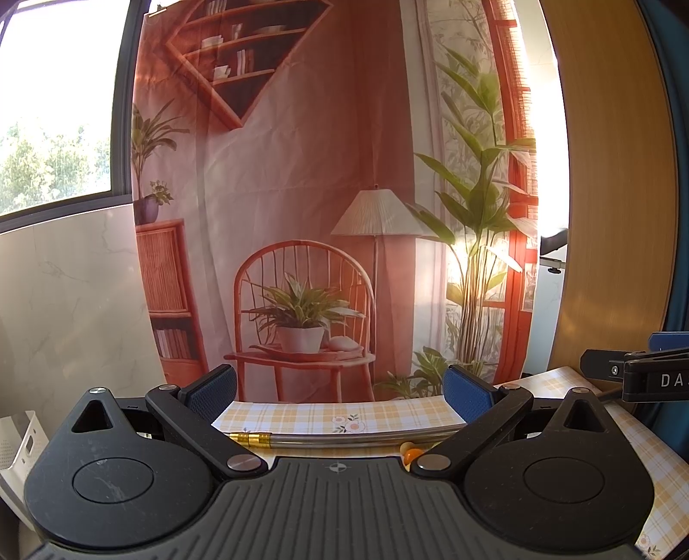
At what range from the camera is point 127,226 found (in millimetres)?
1023

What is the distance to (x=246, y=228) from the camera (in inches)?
33.59

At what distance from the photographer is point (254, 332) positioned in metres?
0.941

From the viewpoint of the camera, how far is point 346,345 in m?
0.937

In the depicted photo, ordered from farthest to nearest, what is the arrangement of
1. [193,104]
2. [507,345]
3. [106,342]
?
[106,342]
[507,345]
[193,104]

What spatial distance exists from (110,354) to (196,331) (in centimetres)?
49.8

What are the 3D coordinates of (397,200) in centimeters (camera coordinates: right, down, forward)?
(15.3, -23.8, 80.9)

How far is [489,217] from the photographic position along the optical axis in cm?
80.3

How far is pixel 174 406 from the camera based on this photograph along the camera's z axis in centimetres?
8.2

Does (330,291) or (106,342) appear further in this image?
(106,342)

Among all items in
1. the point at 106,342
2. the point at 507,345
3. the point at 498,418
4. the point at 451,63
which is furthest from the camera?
the point at 106,342

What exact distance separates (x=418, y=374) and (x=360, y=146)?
26.86 inches

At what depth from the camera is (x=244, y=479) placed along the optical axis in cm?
5.6

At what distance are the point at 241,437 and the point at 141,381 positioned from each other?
89.9 cm

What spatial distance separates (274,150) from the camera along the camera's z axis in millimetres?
792

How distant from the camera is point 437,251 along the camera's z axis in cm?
84.3

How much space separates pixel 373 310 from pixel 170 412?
0.840m

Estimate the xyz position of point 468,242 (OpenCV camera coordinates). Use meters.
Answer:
(0.355, -0.134, 0.828)

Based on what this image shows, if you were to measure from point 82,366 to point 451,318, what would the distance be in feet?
4.481

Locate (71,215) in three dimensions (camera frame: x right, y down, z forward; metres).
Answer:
(-0.995, -0.284, 0.870)

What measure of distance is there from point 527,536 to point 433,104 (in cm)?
90.7

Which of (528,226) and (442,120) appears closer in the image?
(442,120)

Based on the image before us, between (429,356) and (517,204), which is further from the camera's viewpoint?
(429,356)
